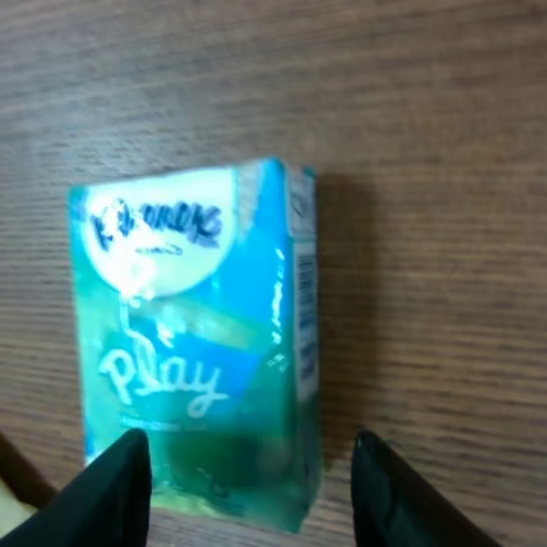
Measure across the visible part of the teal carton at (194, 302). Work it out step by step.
Real size ≈ 6.4 cm
Edges: (190, 170), (202, 513)
Size in the image = √((202 - 190)² + (513 - 170)²) = 343 px
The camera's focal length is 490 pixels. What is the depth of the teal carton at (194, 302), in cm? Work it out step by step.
Distance = focal length × real size / size in the image = 490 × 6.4 / 343 = 9.1 cm
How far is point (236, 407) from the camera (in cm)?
8.8
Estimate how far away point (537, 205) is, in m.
0.100
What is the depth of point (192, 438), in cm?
9.1
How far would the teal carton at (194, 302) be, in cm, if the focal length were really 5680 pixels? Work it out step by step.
Distance = focal length × real size / size in the image = 5680 × 6.4 / 343 = 106.0 cm
